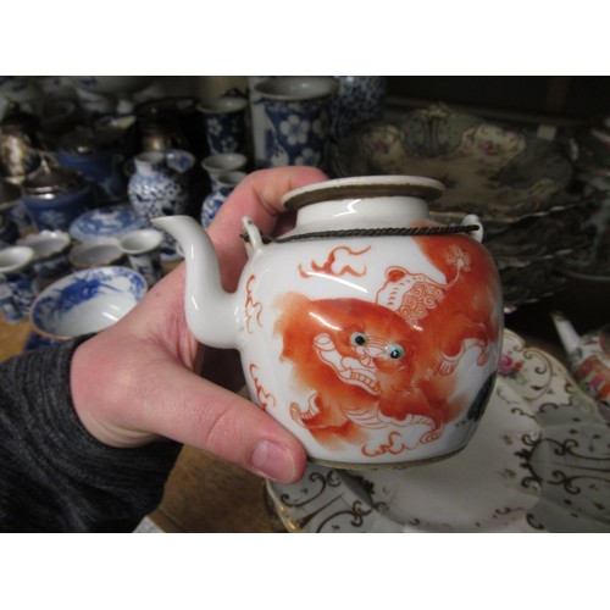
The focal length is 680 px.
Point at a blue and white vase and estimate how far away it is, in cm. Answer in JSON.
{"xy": [161, 189], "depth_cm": 64.8}
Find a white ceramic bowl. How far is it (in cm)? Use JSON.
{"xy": [86, 301], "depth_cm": 59.5}
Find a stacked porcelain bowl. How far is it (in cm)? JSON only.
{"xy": [483, 188], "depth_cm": 56.8}
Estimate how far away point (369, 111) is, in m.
0.66
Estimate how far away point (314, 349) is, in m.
0.34
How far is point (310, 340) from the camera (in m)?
0.34
